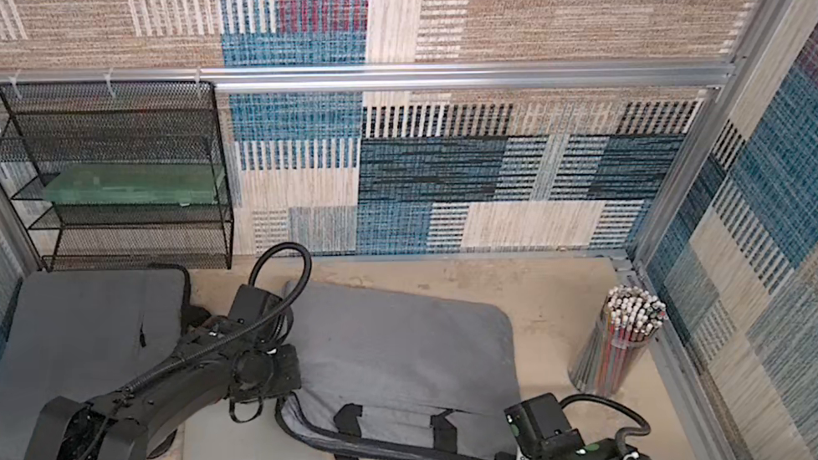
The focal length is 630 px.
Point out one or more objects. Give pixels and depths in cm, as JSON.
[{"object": "black wire mesh shelf", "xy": [101, 177], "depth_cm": 99.7}, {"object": "cup of coloured pencils", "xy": [630, 319], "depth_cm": 90.2}, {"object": "green mat on shelf", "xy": [73, 182], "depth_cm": 100.7}]
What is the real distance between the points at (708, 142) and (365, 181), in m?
0.57
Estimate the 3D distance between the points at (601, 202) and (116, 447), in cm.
102.2
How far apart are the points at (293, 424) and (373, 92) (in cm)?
53.6
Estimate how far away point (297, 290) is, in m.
0.75
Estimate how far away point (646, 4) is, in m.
0.90
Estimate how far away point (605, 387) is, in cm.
101.9
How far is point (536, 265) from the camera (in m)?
1.24
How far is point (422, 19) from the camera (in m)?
0.91
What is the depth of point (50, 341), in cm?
109.7
